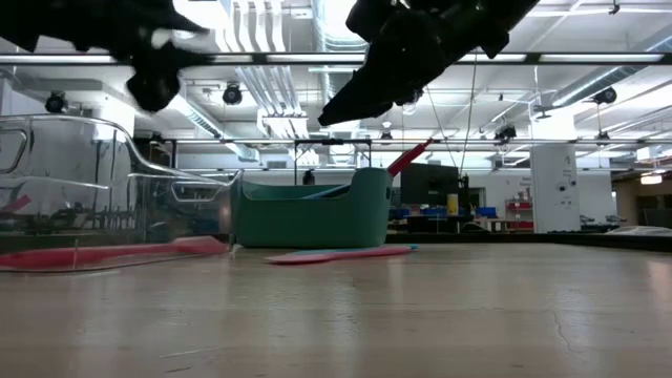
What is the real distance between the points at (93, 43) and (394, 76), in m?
0.313
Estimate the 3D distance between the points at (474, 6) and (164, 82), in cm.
37.7
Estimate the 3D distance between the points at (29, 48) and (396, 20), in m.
0.401
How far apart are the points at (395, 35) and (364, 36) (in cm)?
5.3
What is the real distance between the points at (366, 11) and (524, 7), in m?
0.170
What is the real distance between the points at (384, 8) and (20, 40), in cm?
38.6
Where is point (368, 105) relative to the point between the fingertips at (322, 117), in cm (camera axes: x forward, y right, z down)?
-3.5, 4.4, -0.4
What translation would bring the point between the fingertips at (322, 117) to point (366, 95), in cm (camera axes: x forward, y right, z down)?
-3.5, 4.3, -1.3
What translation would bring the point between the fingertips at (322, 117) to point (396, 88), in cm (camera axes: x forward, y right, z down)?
-4.2, 6.9, -1.7
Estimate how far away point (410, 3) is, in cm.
38.1
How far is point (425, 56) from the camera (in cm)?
27.6
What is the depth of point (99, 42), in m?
0.353
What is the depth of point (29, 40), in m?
0.375
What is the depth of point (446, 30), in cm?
34.6
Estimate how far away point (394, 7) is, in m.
0.323
